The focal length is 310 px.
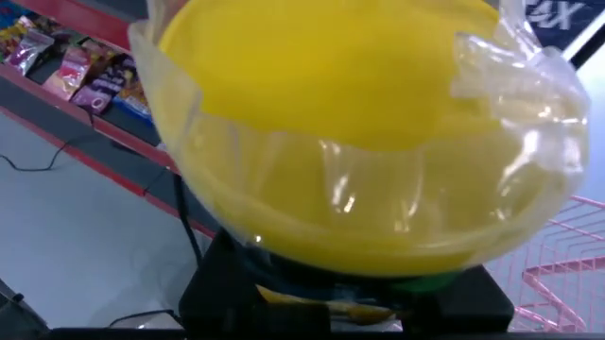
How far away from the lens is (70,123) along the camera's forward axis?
4.306ft

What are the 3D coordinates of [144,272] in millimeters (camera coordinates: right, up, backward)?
(-583, -376, -1151)

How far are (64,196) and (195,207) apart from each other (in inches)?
24.15

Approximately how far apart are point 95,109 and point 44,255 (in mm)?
734

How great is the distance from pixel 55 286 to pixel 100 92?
0.779 m

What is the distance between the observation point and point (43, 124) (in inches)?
51.84

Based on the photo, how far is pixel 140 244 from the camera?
1194 mm

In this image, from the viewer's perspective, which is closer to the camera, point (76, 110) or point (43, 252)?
point (76, 110)

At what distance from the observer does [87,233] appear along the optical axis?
122.0 centimetres

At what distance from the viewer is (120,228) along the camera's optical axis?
122.5 cm

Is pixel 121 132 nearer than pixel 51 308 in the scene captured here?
Yes

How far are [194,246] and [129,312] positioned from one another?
0.306 metres

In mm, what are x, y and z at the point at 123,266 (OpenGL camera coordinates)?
(-667, -358, -1161)

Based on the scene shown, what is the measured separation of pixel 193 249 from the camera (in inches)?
46.11

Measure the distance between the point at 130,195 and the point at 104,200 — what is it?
11.1cm

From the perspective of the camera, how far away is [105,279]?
1145mm

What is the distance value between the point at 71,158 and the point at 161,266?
67.1 centimetres

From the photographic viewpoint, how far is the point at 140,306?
3.617ft

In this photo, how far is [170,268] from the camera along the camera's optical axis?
1.153 m

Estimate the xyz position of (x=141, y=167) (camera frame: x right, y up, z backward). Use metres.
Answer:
(-0.625, 0.014, -1.211)

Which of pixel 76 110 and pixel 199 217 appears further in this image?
pixel 199 217
